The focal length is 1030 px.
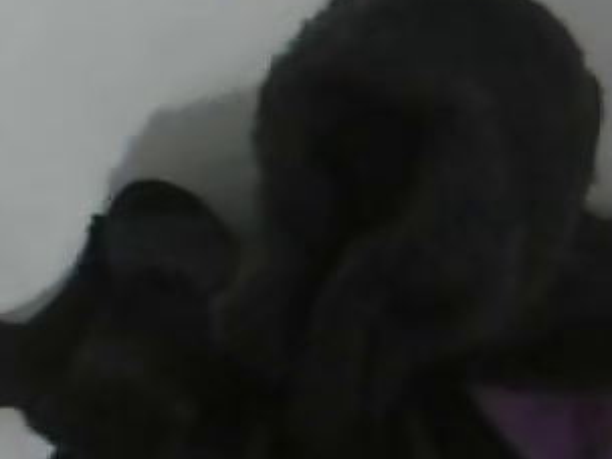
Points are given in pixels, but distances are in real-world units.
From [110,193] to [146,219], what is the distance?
12 mm

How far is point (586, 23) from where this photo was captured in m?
0.133

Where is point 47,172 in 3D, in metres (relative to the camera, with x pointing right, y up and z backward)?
(-0.040, 0.009, -0.162)

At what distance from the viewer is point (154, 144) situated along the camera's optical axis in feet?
0.511

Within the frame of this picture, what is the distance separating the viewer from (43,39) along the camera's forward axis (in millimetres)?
156

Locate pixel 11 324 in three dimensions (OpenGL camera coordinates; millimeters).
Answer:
(-48, -15, -171)

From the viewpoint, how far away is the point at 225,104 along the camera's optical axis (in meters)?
0.151

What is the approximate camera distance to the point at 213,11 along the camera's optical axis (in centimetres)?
14.7

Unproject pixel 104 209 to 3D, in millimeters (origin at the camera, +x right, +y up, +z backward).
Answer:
(-31, 3, -160)

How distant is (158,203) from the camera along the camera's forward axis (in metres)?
0.152

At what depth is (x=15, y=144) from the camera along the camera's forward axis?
16.3 centimetres

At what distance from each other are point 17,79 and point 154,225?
33 millimetres

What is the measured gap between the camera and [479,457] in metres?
0.087

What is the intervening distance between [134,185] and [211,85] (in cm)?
2.0

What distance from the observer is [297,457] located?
0.102 meters
